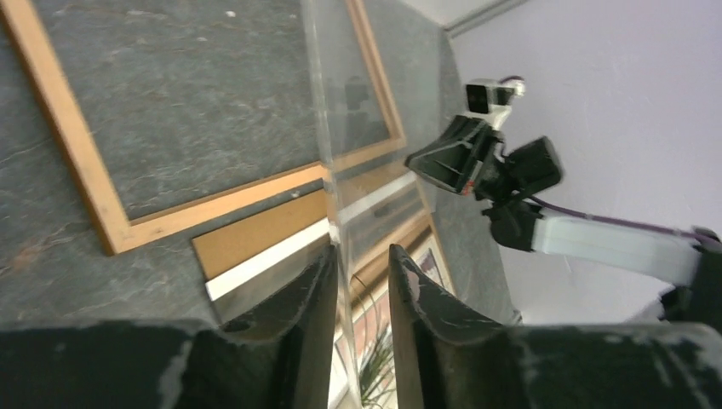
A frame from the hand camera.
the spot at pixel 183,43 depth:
34 centimeters
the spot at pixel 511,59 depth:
86 centimeters
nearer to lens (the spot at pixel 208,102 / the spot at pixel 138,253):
The spot at pixel 138,253
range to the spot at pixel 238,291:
33 centimeters
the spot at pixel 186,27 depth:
34 centimeters
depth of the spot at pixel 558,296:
86 centimeters
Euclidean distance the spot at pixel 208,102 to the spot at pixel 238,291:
18 centimeters
